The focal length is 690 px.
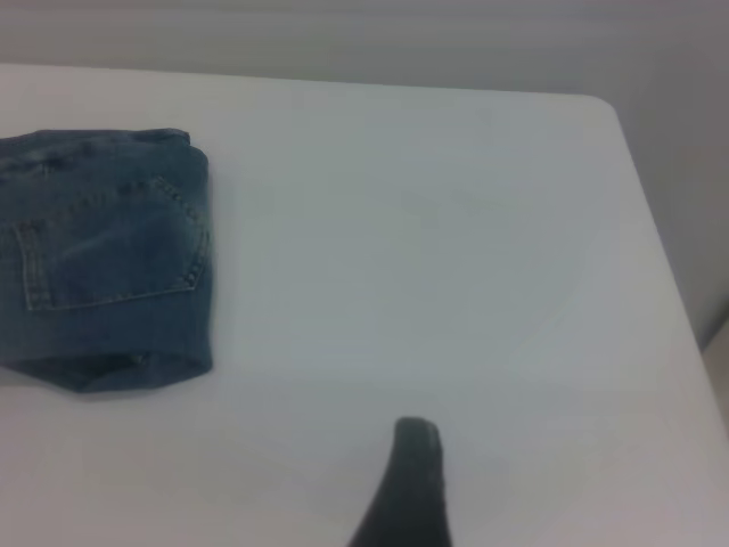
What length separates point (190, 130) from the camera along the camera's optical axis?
650mm

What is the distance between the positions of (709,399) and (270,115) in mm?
448

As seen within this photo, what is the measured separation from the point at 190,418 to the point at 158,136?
26.7 centimetres

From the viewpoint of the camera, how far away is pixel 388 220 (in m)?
0.584

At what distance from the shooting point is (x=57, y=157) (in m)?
0.549

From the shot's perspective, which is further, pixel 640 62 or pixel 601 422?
pixel 640 62

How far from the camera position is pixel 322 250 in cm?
55.4

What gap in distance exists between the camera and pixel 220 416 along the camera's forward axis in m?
0.447

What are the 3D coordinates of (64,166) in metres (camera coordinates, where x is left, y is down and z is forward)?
(0.228, -0.088, 0.542)

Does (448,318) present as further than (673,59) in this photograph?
No

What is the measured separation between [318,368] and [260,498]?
0.097m

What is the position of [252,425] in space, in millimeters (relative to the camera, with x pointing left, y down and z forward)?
(68, 94, 446)

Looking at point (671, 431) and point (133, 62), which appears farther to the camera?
point (133, 62)

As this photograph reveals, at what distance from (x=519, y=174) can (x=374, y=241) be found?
0.165 m

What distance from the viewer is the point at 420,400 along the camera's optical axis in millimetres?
473

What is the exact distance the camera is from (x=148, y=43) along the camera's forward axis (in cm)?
75.8

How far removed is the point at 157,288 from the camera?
1.592ft
